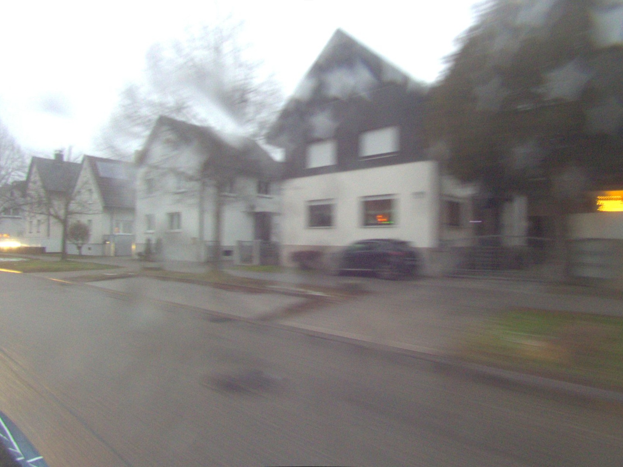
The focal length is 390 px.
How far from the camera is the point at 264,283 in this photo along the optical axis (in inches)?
548

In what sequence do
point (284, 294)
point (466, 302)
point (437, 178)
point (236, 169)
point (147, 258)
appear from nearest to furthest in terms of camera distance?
1. point (466, 302)
2. point (284, 294)
3. point (236, 169)
4. point (437, 178)
5. point (147, 258)

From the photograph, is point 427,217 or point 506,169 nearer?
point 506,169

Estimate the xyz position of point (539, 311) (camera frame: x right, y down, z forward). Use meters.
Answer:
(4.68, 1.56, 7.98)

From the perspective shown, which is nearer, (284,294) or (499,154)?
(284,294)

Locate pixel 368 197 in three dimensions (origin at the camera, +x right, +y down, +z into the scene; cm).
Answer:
(246, -151, 1680)

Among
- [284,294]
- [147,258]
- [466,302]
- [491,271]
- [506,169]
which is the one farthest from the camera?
[147,258]

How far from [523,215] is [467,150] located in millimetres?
12261

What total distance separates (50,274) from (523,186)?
21.0 metres

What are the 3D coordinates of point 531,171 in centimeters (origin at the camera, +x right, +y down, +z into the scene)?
(770, -211, 1359)

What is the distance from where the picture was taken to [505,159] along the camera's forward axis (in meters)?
12.7

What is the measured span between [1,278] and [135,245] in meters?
20.0

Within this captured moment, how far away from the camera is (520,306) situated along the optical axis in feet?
28.0

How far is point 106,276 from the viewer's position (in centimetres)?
1809

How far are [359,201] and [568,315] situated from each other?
10.4 metres

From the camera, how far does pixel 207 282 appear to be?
13606mm

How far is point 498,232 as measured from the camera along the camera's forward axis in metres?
18.4

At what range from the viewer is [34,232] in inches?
1754

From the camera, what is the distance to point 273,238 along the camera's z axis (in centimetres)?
2988

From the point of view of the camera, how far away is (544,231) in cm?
2494

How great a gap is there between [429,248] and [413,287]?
9.47 feet

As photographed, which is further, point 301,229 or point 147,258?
point 147,258

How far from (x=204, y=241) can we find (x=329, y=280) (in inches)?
508
